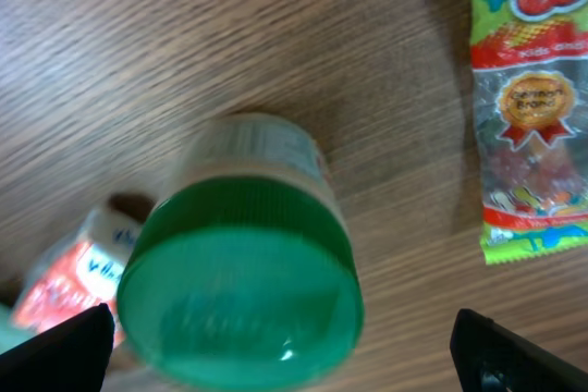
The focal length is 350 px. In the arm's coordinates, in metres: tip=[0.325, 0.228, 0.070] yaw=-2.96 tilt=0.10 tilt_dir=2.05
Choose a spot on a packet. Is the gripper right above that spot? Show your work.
Packet: pixel (552, 45)
Where the gripper would land: (281, 324)
Offset right in the image: about 0.095 m
Offset up in the image: about 0.063 m
Image right, in the arm's axes = (cos(yaw), sin(yaw)) = (cos(-2.96), sin(-2.96)) = (-0.984, -0.181)
Image up, in the arm's axes = (-sin(yaw), cos(yaw)) = (0.181, -0.984)
Move = offset right * image right + offset up * image up = 0.095 * (-0.984, -0.181) + 0.063 * (0.181, -0.984) = (-0.082, -0.079) m
Goal = tip + move = (0.325, 0.228) + (-0.082, -0.079) = (0.243, 0.149) m
Distance to move = sqrt((-0.082)^2 + (-0.079)^2) = 0.114 m
Lined up (within 0.02 m)? 0.114 >= 0.02, so no
